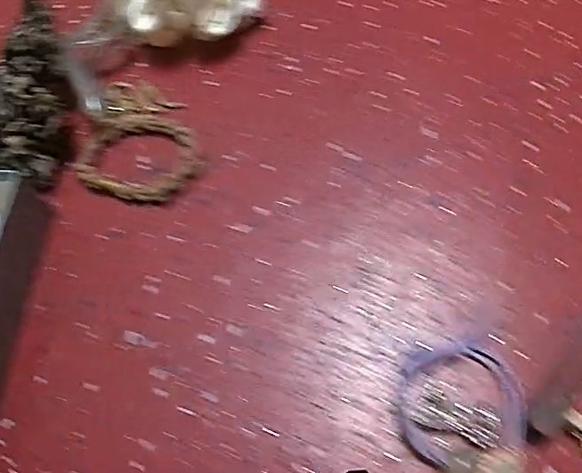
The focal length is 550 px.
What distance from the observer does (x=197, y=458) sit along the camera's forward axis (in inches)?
7.49

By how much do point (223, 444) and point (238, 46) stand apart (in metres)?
0.203

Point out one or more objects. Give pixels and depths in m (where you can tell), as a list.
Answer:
- red speckled table (356, 89): 0.260 m
- purple cord bracelet (458, 396)

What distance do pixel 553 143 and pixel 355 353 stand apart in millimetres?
138

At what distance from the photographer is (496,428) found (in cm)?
18.2

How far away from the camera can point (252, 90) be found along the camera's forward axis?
0.268 meters

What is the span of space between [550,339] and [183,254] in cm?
15.6

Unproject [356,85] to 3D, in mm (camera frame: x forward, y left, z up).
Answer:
(262, -34, 74)

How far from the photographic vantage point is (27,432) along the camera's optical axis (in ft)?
0.661

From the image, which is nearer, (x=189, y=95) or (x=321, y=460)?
(x=321, y=460)

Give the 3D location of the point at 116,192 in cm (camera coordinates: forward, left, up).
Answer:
(24.5, 8.0, 2.2)

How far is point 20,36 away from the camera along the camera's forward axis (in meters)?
0.258

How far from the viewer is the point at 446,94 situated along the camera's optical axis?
25.4cm

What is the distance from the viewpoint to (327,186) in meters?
0.237

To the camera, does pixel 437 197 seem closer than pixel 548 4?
Yes

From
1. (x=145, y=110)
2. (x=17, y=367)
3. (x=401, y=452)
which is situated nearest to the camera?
(x=401, y=452)

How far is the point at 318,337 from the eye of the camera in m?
0.207

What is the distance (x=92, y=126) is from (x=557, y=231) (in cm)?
23.0
